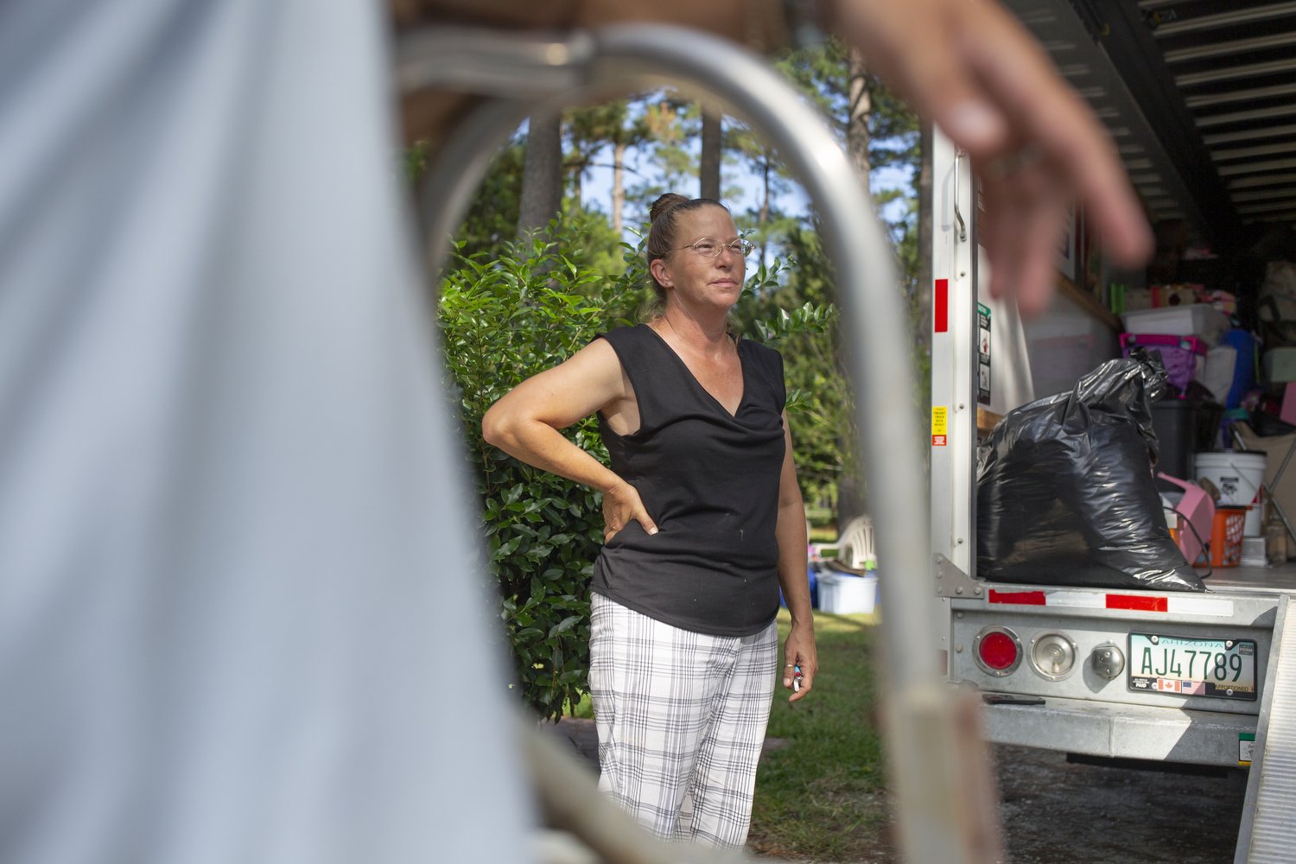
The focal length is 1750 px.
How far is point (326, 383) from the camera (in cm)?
210.2
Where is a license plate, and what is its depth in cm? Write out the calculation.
Pixel: (1192, 666)
Edges: (1130, 661), (1254, 671)
Apparent size = √((1254 - 1130)² + (671 - 661)²) = 124 px
Real size ≈ 30.7 cm
Distance = focal length · real size / apparent size = 1750 · 30.7 / 124 = 433.3 cm
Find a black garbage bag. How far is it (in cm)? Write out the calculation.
Pixel: (1081, 488)
Edges: (1057, 584), (1107, 362)
Apparent size = √((1107 - 1057)² + (584 - 362)²) = 228 px
Real size ≈ 59.8 cm
Distance = focal length · real size / apparent size = 1750 · 59.8 / 228 = 459.0 cm
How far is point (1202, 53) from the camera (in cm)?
574.2
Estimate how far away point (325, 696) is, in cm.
208.5
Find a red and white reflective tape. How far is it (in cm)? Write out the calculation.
Pixel: (1116, 601)
Edges: (989, 596), (1230, 606)
Apparent size = √((1230 - 989)² + (606 - 596)²) = 241 px
Real size ≈ 60.5 cm
Distance = focal length · real size / apparent size = 1750 · 60.5 / 241 = 439.3 cm
